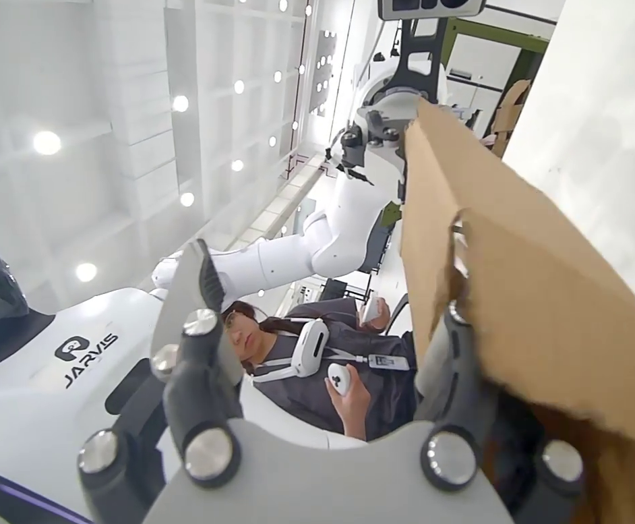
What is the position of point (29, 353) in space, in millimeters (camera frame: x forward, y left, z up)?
(377, 330, -104)

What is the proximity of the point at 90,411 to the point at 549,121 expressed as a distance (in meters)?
0.675

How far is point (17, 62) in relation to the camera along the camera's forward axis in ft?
9.958

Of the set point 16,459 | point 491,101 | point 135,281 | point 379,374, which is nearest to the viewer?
point 16,459

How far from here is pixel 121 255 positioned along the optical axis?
190.01 inches

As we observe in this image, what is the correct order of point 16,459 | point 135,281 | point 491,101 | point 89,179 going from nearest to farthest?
1. point 16,459
2. point 491,101
3. point 89,179
4. point 135,281

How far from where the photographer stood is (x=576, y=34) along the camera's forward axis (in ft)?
1.190

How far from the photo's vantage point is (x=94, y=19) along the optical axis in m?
3.450

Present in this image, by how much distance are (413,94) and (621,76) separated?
0.246 m

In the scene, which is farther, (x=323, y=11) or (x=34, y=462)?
(x=323, y=11)

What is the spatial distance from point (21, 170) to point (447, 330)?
4.789 metres

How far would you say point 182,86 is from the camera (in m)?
4.654

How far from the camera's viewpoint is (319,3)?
604.4 centimetres

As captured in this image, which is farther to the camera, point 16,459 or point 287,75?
point 287,75

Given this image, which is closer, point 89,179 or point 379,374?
point 379,374

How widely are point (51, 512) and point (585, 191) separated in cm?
65.3

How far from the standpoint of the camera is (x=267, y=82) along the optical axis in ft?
20.228

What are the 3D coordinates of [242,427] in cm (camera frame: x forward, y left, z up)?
(6.8, 1.6, -3.3)

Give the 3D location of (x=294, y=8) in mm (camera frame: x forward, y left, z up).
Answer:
(5999, 532, 5165)

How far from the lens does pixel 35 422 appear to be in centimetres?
33.5

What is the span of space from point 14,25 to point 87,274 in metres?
2.970

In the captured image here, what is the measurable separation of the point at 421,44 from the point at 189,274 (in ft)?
0.787

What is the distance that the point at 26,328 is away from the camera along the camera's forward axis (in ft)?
1.371
